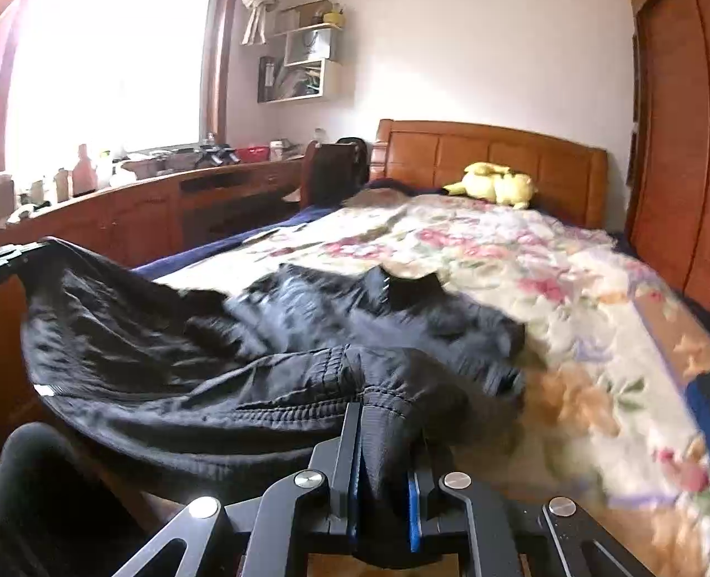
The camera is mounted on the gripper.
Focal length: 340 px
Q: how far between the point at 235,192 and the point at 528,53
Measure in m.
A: 1.899 m
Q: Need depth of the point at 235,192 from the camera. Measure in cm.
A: 170.7 cm
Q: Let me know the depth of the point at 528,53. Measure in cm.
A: 152.6 cm
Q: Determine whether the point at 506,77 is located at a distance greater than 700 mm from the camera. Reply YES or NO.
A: YES
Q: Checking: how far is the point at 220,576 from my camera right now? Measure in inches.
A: 1.9 in
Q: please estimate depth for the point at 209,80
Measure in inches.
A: 70.0 in
